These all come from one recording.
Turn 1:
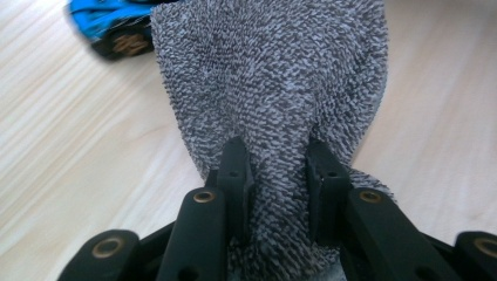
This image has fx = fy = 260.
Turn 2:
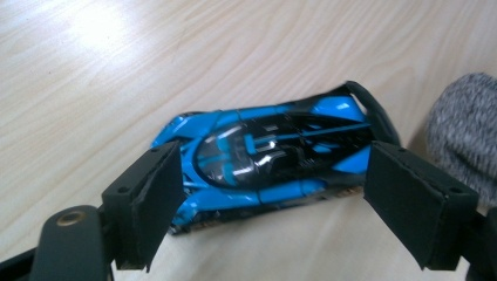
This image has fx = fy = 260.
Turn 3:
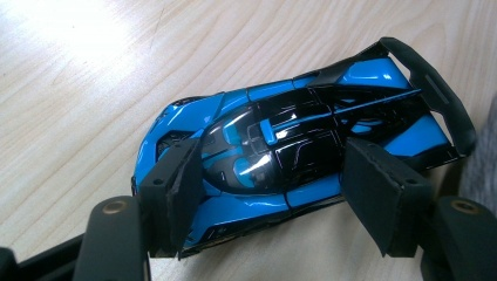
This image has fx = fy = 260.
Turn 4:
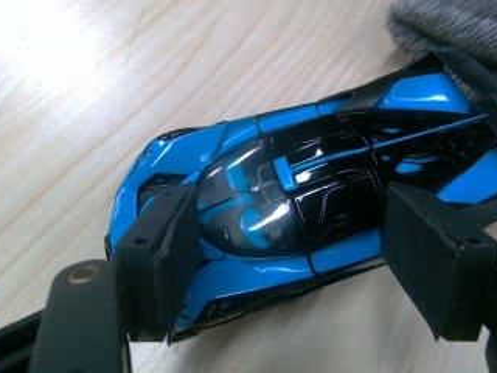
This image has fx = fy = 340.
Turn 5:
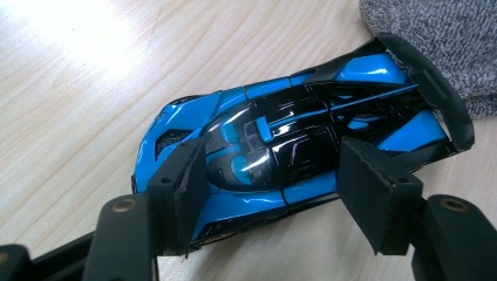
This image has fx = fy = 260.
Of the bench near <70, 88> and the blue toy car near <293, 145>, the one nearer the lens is the blue toy car.
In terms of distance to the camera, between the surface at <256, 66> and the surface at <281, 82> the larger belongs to the surface at <256, 66>.
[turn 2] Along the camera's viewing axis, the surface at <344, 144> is 15.1 cm out.
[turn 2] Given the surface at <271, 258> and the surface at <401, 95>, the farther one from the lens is the surface at <401, 95>.
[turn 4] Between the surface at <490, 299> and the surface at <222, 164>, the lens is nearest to the surface at <490, 299>.
